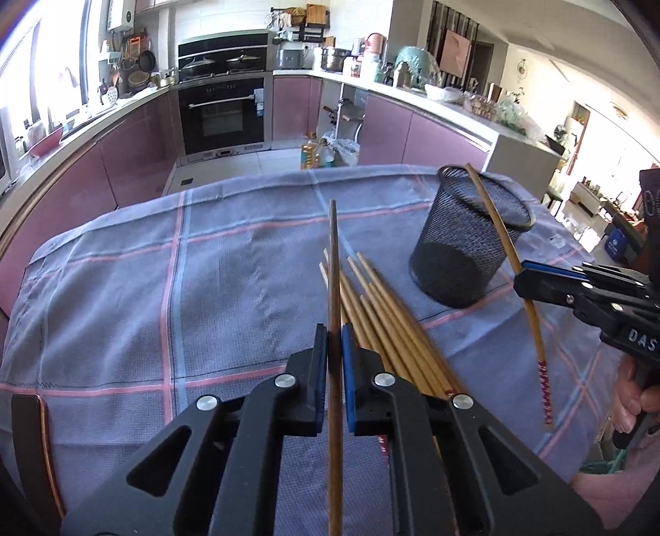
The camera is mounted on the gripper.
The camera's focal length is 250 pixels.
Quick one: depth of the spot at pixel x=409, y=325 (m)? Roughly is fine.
around 0.19 m
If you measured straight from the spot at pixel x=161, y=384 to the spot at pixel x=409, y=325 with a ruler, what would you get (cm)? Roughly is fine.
around 19 cm
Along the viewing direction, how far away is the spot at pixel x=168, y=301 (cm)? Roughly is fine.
around 17 cm
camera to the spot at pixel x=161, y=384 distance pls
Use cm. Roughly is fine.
around 13 cm
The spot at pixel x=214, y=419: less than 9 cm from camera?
yes
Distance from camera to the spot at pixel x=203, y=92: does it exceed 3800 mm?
no
